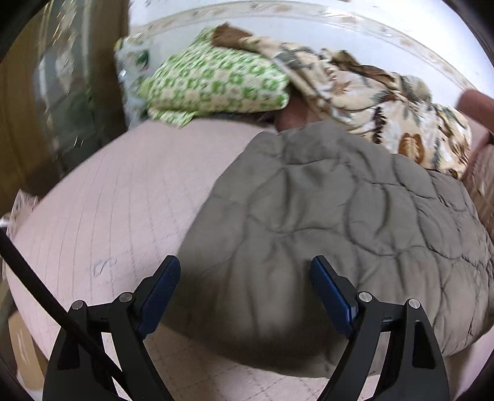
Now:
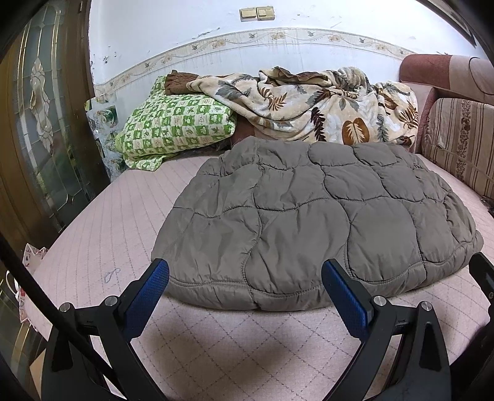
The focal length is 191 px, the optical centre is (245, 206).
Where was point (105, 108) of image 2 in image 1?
[137, 50]
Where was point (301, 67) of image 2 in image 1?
[367, 59]
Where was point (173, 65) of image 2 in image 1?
[225, 19]
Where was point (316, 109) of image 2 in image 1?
[378, 109]
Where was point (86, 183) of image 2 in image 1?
[101, 128]
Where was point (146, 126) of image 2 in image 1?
[182, 74]
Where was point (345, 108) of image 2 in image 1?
[407, 118]
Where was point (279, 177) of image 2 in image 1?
[372, 196]
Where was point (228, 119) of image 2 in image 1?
[283, 89]
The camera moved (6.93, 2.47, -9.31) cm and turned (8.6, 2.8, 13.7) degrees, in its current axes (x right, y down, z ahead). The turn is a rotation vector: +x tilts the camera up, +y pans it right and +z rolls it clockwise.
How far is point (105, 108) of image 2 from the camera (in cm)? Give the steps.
Same point in image 1: (137, 50)
Lens distortion: too large to triangulate
Depth ~ 71.9 cm
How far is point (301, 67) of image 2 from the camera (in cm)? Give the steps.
Same point in image 1: (367, 59)
Lens distortion: too large to triangulate
Depth ~ 73.2 cm
